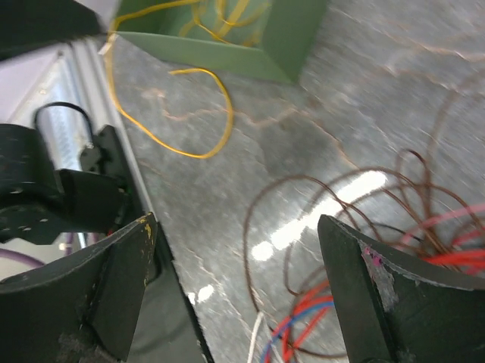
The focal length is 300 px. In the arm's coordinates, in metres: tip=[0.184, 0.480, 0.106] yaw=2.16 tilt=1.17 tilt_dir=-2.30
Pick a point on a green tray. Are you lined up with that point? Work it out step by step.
Green tray: pixel (285, 29)
Where the gripper would land if lowered vertically: (298, 233)
Offset right in the picture ≈ 0.015 m (measured parallel to the ground, though from here the point appears left of the landing spot)
Offset up in the picture ≈ 0.136 m
Picture right, in the arm's axes = (cos(yaw), sin(yaw)) = (cos(2.16), sin(2.16)) = (-0.556, 0.831)
Picture up, in the arm's axes = (-sin(yaw), cos(yaw)) = (-0.831, -0.556)
Move = offset right * picture right + offset up * picture up = 0.015 * (-0.556, 0.831) + 0.136 * (-0.831, -0.556) = (-0.121, -0.063) m
Target = tip + move = (0.184, 0.480) + (-0.121, -0.063) = (0.063, 0.417) m
Distance to move = sqrt((-0.121)^2 + (-0.063)^2) = 0.136 m
Lined up (within 0.02 m)? 0.136 >= 0.02, so no
